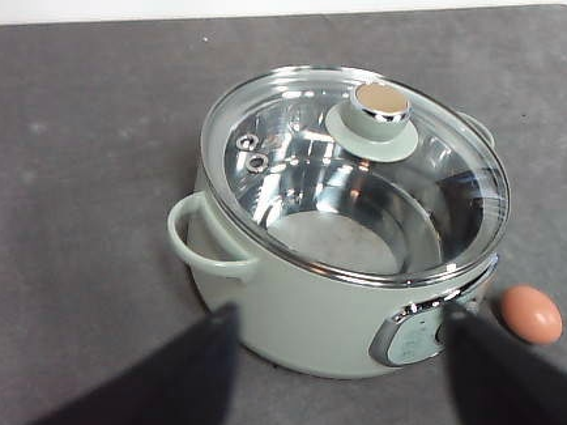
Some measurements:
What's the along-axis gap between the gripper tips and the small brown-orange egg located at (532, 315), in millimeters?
332
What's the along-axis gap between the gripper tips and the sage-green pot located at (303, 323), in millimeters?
226
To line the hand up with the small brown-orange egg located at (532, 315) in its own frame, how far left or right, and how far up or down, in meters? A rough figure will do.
right 0.17, down 0.20
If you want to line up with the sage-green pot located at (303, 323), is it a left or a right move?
left
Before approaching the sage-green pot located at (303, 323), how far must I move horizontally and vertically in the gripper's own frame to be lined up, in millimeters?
left 24, down 144
